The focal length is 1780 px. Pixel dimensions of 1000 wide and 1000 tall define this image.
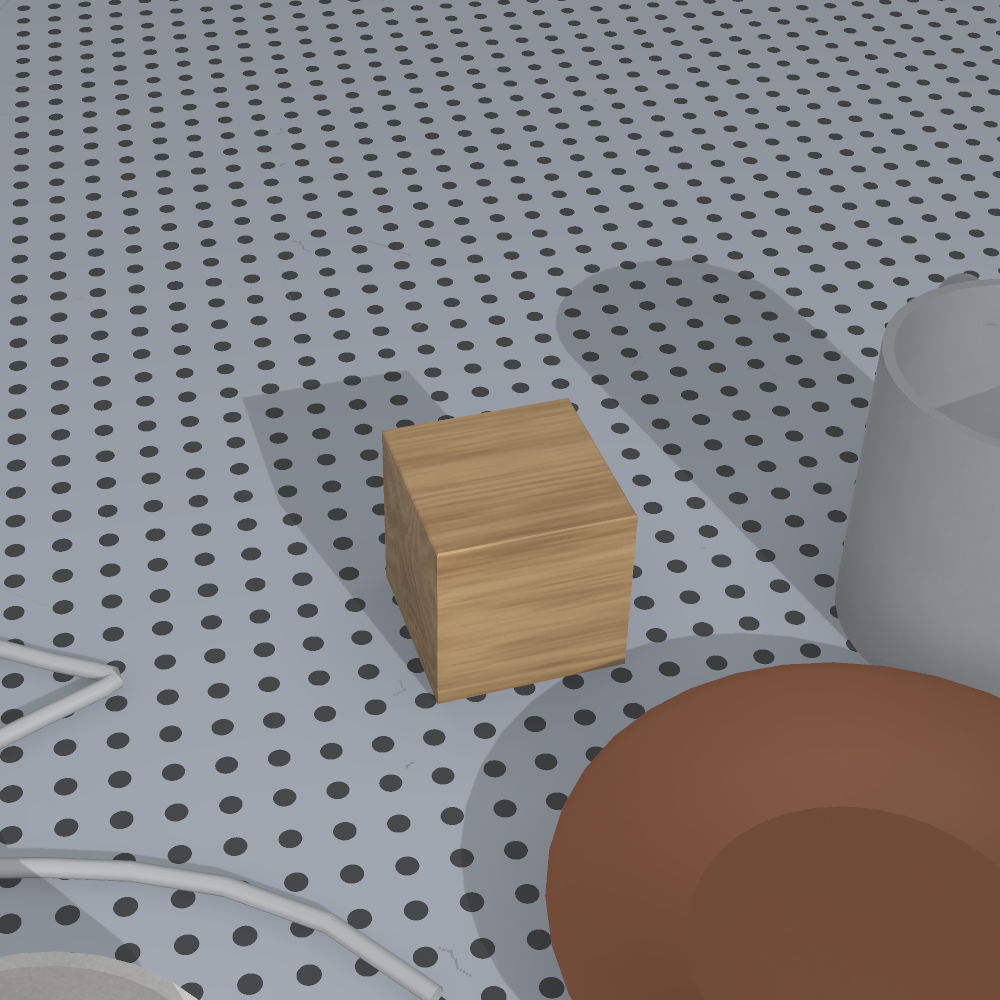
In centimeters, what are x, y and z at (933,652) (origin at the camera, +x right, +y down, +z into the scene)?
(11.3, 4.0, 46.3)

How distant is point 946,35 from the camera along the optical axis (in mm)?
790

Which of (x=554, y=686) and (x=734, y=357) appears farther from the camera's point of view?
(x=734, y=357)

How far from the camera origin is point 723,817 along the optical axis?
432mm

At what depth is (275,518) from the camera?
0.525 m

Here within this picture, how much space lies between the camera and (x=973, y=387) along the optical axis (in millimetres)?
494

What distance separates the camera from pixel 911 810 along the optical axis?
1.433ft

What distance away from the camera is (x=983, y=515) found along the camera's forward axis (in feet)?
1.414

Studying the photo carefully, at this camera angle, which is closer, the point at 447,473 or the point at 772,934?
the point at 772,934

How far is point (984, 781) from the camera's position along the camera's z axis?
1.430ft

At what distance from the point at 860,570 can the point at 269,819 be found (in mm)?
169

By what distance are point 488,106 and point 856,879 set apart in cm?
40.8

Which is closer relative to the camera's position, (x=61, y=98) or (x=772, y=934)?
(x=772, y=934)

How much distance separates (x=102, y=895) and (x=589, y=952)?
118 mm

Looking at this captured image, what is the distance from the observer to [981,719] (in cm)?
44.2

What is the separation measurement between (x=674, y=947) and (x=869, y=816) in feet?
0.214

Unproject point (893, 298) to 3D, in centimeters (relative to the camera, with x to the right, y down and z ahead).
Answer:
(13.8, -7.1, 62.4)

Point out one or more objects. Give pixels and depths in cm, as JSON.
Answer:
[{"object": "mug", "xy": [930, 493], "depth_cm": 43.8}]
